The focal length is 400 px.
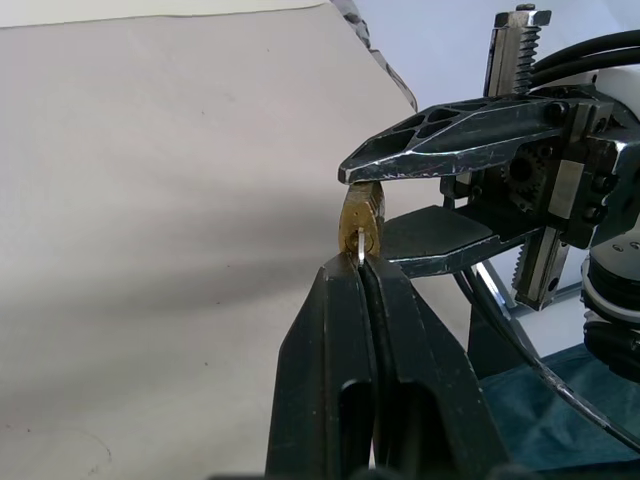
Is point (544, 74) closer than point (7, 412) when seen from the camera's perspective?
No

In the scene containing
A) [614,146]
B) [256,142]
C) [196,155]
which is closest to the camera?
[614,146]

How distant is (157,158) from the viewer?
22.0 centimetres

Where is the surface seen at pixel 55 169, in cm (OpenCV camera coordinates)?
(-12.0, -3.3, 17.7)

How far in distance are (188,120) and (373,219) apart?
197 mm

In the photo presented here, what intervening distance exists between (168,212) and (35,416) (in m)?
0.11

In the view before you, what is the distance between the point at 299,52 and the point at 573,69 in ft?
1.09

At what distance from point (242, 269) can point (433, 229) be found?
0.397 ft

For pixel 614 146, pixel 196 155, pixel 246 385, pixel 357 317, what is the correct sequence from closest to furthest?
pixel 357 317 → pixel 614 146 → pixel 246 385 → pixel 196 155

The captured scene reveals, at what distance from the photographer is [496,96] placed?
0.13m

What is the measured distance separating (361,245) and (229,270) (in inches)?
5.35

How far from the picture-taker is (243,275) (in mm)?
221

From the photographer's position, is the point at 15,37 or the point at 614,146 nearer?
the point at 614,146

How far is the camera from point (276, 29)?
0.41 m

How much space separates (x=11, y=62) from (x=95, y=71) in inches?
1.57

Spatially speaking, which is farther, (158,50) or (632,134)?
(158,50)

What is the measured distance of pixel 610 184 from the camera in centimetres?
11.9

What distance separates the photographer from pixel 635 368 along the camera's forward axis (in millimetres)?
274

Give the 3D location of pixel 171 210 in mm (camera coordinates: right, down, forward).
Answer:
(-79, -16, 209)

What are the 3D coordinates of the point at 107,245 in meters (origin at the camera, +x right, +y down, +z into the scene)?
(-0.096, 0.002, 0.176)

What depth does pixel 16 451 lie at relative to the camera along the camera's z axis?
12.4 centimetres

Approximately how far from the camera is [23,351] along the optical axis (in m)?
0.14

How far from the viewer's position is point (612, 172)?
11.6 cm
